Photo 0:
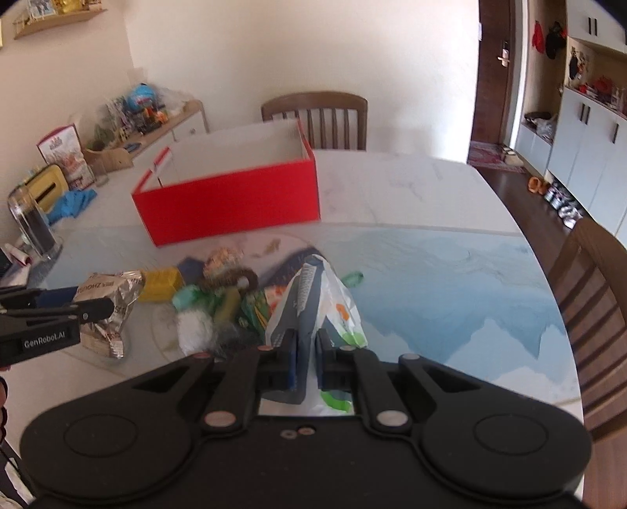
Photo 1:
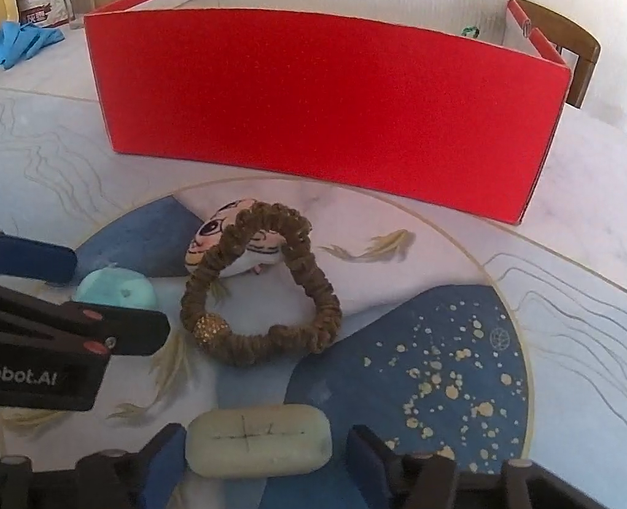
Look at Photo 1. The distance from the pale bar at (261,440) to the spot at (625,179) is 37.9 centimetres.
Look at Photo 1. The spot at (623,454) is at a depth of 15.9 centimetres.
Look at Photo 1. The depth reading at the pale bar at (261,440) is 14.5 centimetres.
